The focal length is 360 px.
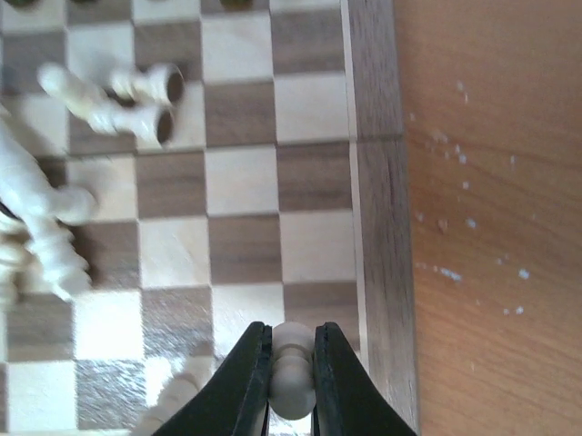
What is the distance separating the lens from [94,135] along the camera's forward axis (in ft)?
0.508

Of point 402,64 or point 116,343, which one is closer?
point 116,343

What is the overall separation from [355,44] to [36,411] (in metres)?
0.210

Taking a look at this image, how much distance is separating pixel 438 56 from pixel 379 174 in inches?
3.01

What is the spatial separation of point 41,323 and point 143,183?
7.6cm

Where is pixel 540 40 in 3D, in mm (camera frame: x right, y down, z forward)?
(123, -87, 174)

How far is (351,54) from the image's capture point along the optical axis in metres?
0.152

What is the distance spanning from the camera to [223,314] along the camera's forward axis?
15.0 cm

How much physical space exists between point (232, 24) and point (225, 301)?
120mm

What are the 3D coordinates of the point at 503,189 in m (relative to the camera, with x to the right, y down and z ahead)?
(0.103, -0.013, 0.172)

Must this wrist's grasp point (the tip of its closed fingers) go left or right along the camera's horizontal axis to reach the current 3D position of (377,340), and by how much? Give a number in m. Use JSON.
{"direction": "right", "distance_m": 0.035}

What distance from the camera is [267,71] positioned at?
0.153m

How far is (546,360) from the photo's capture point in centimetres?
16.8

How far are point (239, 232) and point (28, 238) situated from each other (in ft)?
0.304

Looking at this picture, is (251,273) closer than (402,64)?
Yes

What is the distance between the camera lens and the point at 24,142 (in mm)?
156

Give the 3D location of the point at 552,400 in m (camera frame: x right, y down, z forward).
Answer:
(0.124, 0.087, 0.167)

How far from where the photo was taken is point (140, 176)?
0.153 m

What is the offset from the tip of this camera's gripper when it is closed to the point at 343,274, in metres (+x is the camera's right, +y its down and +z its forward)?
(0.020, -0.008, 0.053)

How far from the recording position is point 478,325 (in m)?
0.170

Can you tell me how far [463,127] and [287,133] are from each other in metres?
0.089

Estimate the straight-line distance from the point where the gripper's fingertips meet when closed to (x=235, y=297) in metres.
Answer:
0.060

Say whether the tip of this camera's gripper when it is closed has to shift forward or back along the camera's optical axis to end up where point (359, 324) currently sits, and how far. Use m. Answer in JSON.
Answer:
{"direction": "forward", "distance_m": 0.052}

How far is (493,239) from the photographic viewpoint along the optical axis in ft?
0.561
